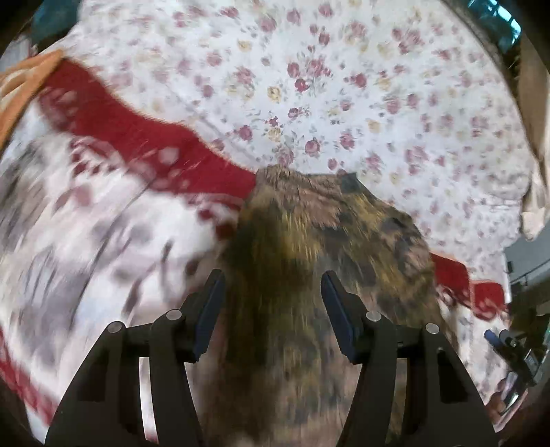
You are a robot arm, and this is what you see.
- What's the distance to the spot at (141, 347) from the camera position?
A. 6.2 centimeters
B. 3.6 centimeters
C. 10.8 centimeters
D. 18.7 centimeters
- A. 6.2 centimeters
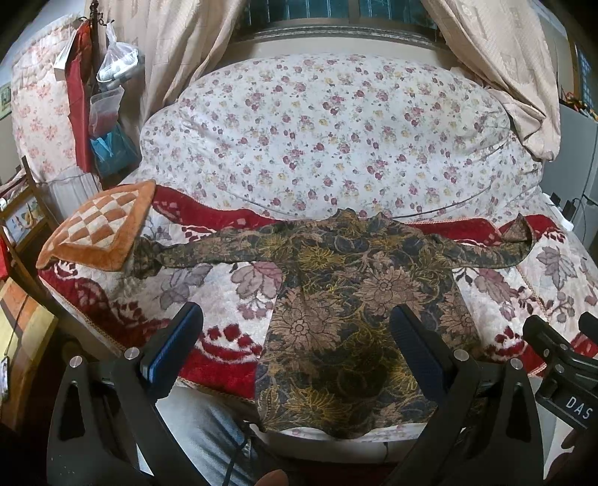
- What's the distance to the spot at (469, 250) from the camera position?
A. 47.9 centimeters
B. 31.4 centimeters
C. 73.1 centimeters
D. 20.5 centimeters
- A. 47.9 centimeters
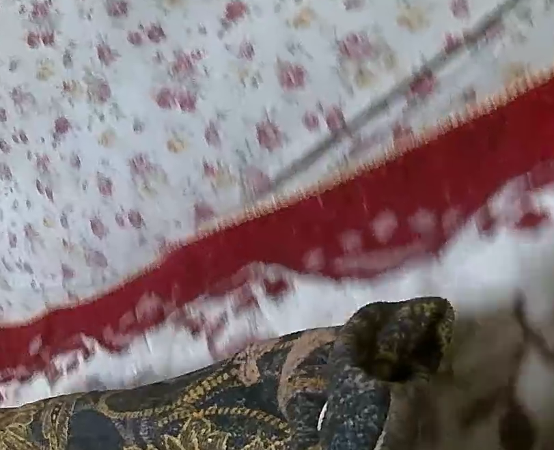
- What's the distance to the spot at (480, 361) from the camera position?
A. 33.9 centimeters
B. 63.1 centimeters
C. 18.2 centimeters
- C. 18.2 centimeters
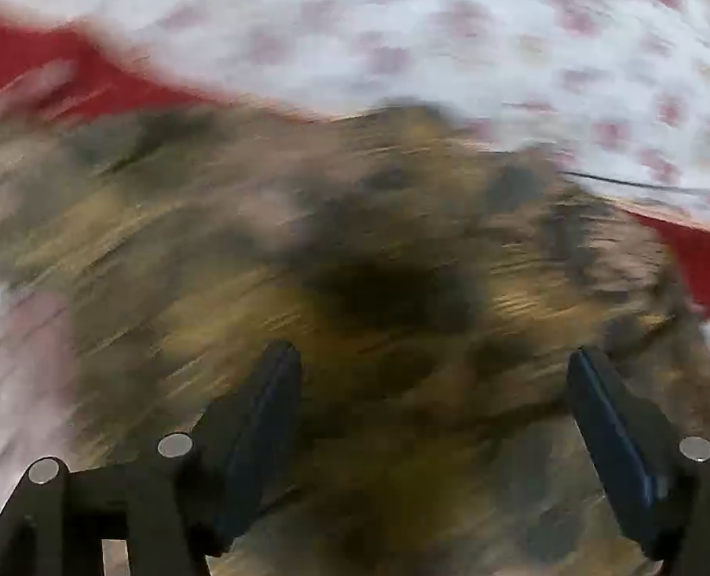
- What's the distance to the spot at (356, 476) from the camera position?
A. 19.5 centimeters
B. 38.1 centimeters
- A. 19.5 centimeters
